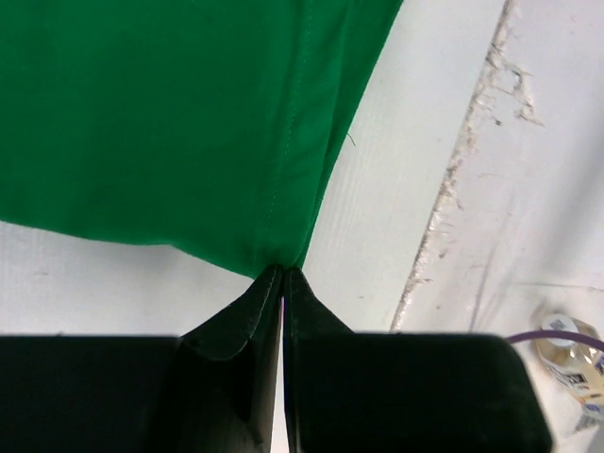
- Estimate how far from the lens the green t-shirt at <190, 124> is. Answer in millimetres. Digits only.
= 159
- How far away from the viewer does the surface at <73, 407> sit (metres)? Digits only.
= 0.030
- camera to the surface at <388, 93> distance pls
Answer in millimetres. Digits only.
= 227
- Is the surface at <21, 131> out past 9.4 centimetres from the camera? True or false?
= true
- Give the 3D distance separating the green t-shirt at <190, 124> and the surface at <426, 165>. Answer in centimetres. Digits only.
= 17.1
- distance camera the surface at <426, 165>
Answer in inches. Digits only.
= 10.3
